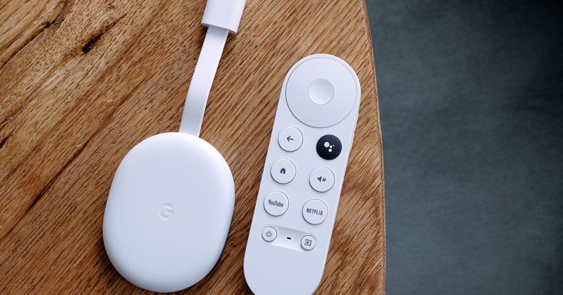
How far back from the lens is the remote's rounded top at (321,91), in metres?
0.406
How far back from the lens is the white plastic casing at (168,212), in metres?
0.408
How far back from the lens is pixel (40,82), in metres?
0.425
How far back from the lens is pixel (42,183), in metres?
0.424
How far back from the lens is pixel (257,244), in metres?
0.407
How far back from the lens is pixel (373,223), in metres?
0.415
